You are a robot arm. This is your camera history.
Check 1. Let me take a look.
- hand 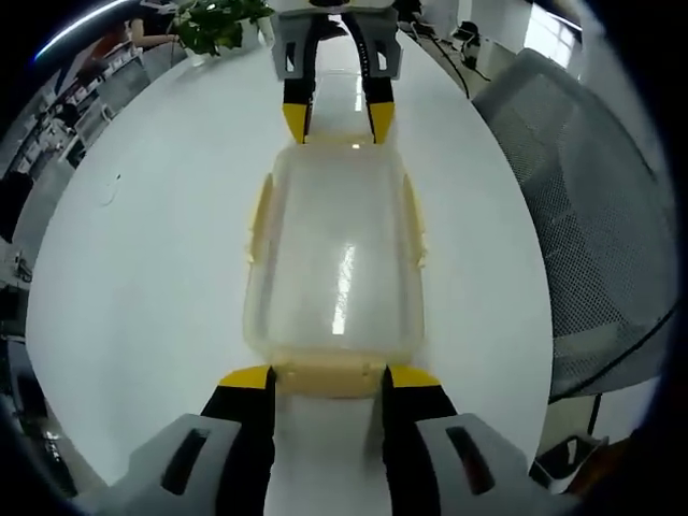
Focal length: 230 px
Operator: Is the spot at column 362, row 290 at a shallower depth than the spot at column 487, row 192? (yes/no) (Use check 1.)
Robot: yes
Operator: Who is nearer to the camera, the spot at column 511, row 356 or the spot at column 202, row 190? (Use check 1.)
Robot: the spot at column 511, row 356
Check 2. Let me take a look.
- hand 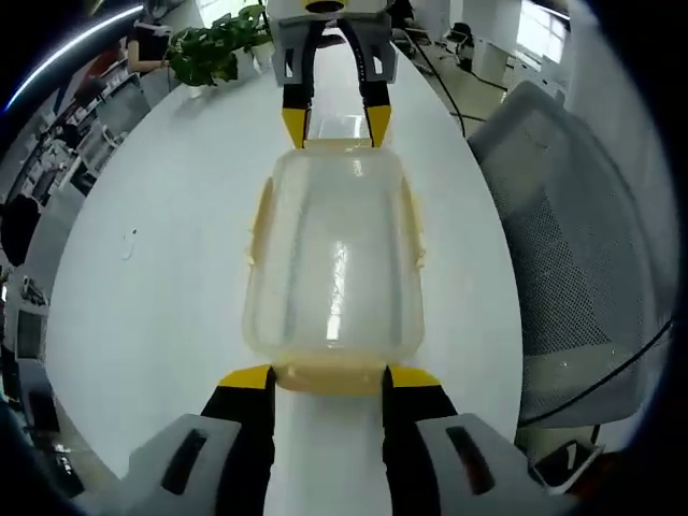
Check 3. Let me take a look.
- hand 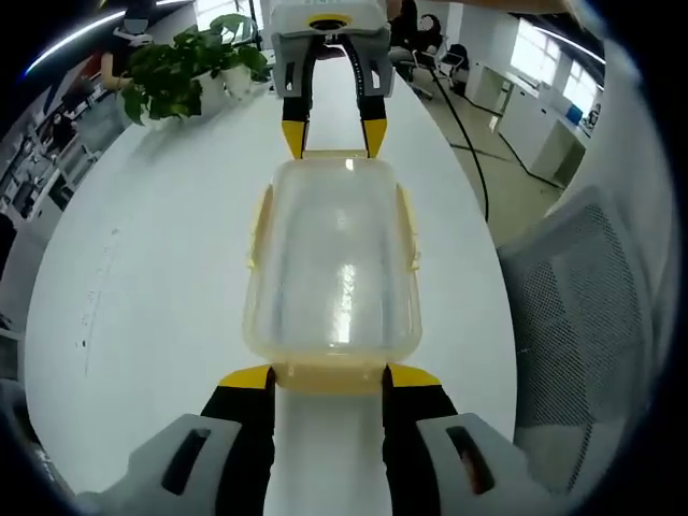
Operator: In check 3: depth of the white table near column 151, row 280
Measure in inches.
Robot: 8.6 inches
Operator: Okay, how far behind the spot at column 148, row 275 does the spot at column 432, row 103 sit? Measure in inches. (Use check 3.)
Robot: 71.1 inches
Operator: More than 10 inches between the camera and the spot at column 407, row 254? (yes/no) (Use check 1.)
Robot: no
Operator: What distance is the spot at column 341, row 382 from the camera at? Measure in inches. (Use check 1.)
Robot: 4.2 inches
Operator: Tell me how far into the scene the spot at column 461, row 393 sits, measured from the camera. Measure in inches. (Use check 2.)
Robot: 6.6 inches
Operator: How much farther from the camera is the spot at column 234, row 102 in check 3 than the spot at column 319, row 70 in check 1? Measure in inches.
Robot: 5.4 inches
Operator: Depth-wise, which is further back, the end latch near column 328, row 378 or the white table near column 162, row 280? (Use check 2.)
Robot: the white table
